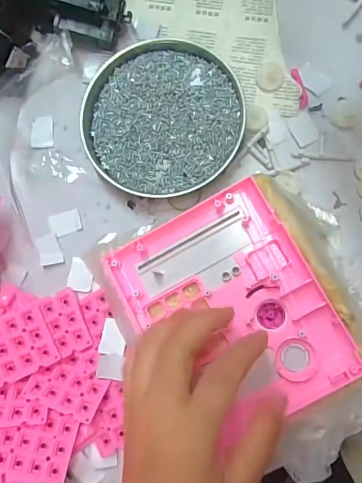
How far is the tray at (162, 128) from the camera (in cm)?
36.3
